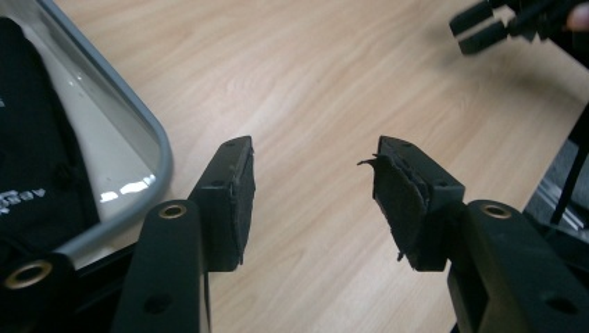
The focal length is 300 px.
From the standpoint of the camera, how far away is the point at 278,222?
0.24 meters

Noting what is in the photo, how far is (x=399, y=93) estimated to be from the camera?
13.06 inches

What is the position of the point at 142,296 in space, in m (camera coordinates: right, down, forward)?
(-0.026, 0.022, 0.051)

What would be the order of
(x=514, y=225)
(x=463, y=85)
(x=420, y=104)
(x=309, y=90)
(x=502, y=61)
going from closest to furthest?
(x=514, y=225), (x=309, y=90), (x=420, y=104), (x=463, y=85), (x=502, y=61)

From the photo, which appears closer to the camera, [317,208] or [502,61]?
[317,208]

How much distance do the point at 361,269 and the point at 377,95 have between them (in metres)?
0.18

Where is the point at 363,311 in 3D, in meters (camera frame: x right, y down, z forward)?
(0.052, 0.109, 0.224)

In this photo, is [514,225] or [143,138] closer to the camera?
[514,225]

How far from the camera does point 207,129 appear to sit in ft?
0.85

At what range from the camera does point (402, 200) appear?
0.09 m

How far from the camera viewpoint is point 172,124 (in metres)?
0.25

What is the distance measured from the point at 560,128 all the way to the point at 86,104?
512 mm

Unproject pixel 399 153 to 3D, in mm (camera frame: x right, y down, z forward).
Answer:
(33, -4, 95)

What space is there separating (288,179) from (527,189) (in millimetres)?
255

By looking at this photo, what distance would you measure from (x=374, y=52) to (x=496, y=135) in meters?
0.17

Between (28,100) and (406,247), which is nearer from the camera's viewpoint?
(406,247)

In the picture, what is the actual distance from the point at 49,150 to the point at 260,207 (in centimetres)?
14.9

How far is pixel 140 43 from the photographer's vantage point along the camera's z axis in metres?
0.28

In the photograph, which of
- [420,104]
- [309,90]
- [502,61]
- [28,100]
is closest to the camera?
[28,100]

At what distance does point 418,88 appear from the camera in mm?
342

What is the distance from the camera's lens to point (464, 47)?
316mm

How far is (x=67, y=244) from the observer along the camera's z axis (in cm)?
17.5

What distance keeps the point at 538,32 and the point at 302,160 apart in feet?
0.83
